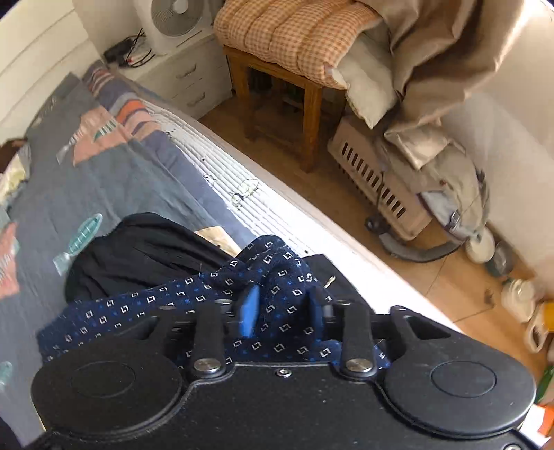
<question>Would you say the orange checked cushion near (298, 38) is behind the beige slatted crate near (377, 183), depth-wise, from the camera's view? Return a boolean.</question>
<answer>False</answer>
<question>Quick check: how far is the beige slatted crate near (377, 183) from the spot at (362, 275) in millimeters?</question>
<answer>383 mm</answer>
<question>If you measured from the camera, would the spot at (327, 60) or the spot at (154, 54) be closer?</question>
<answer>The spot at (327, 60)</answer>
